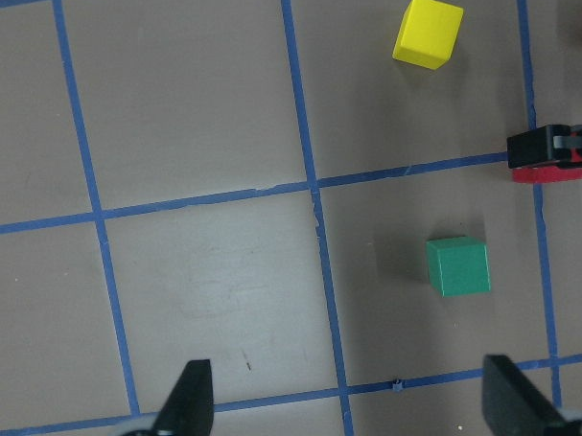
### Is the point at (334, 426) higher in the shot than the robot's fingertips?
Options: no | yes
no

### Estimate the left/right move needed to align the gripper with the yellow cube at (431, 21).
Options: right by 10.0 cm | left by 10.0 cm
right by 10.0 cm

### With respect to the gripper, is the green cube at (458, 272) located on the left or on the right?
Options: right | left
right

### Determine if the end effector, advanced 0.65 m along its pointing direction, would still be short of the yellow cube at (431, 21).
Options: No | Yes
No

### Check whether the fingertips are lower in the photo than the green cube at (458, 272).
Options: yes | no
yes

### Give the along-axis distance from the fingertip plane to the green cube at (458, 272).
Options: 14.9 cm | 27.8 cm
27.8 cm

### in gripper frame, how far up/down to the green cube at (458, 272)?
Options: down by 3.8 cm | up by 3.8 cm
down by 3.8 cm

